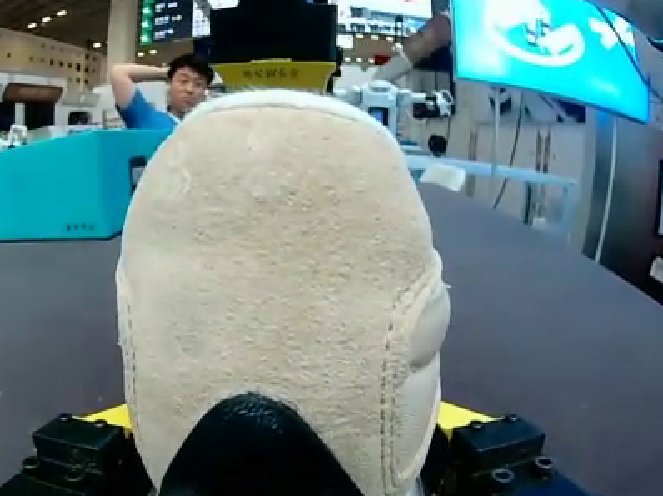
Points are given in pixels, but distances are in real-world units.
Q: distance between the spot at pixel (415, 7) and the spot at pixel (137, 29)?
Somewhere around 187.7 inches.
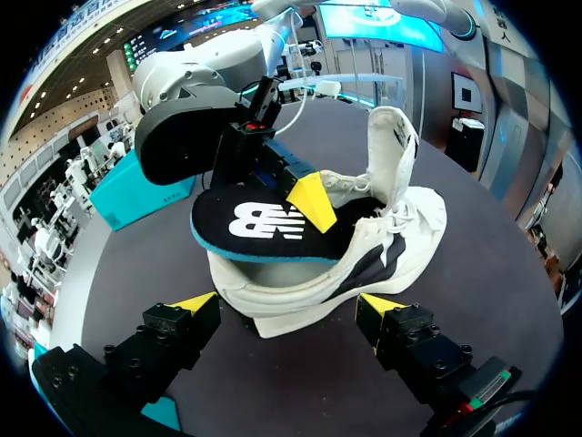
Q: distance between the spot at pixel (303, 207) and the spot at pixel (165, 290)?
Somewhere around 10.2 inches.
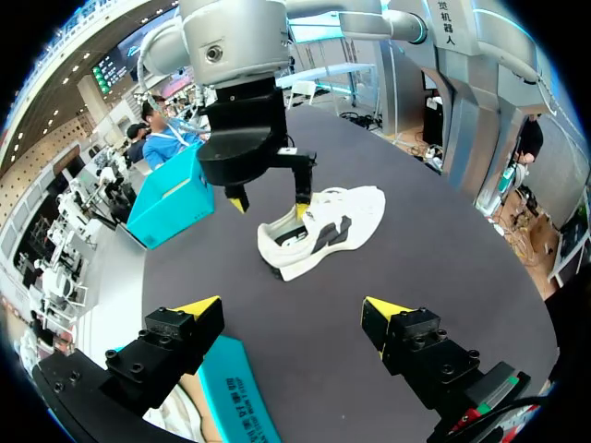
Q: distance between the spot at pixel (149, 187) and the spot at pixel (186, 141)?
Somewhere around 29.3 inches.
